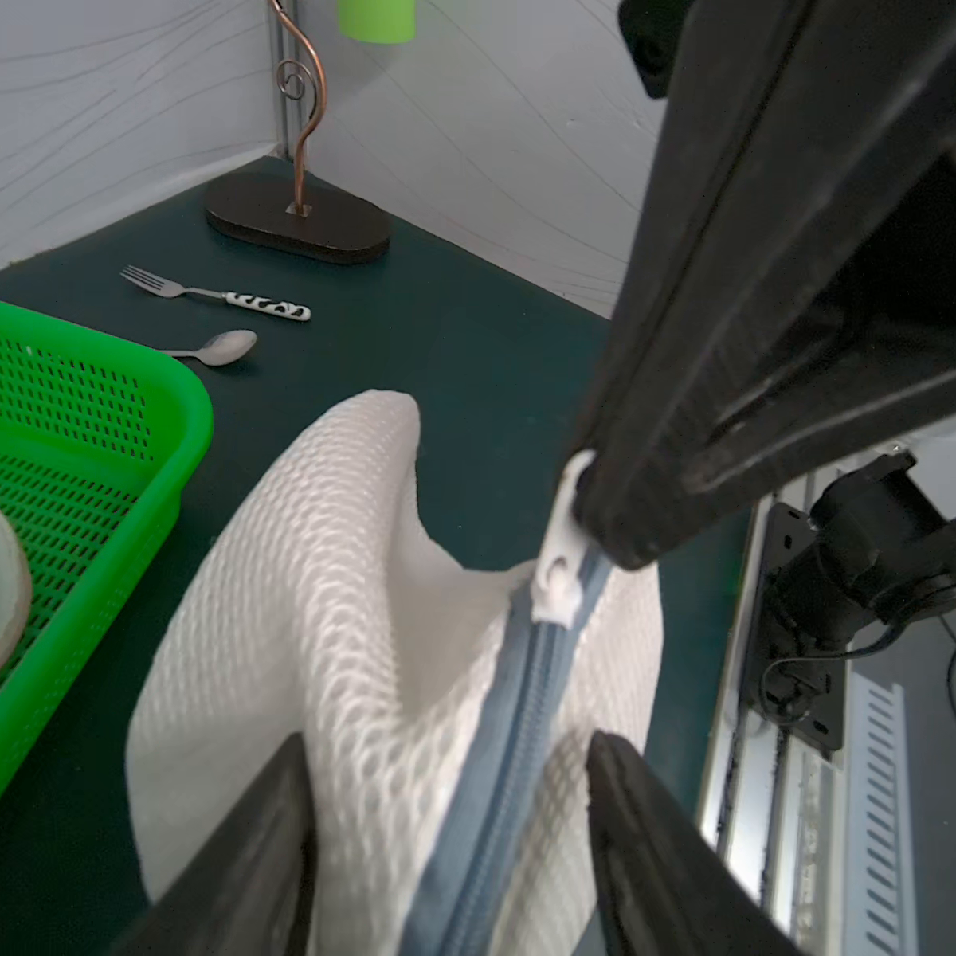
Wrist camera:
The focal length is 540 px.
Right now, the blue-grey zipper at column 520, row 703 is 3 centimetres from the gripper tips.
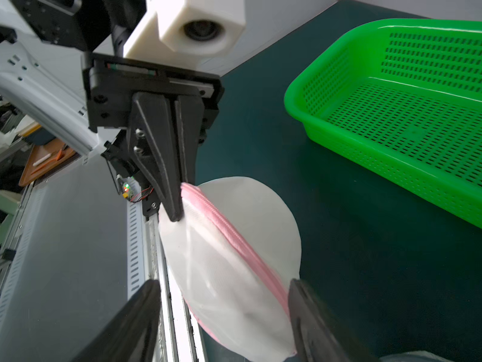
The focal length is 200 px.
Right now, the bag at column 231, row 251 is 2 centimetres from the gripper tips.
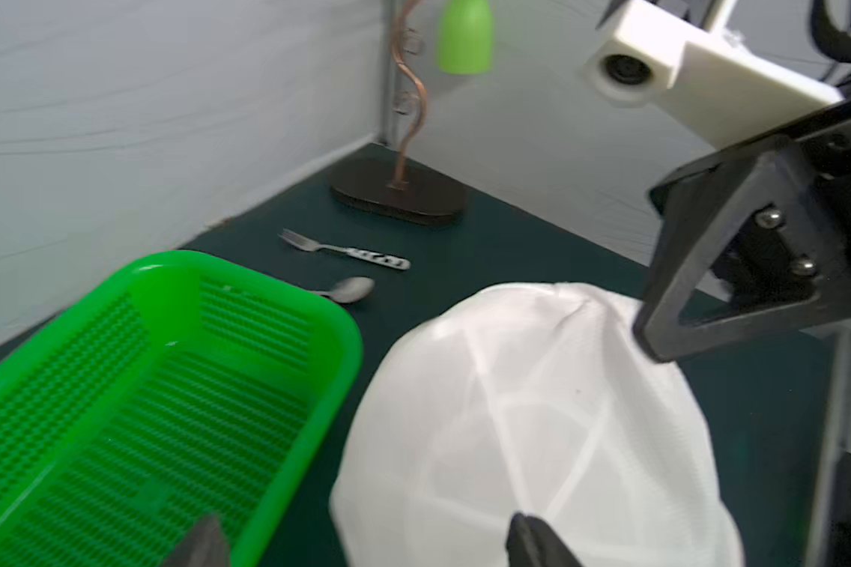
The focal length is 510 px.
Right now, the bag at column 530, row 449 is 9 centimetres from the gripper tips.
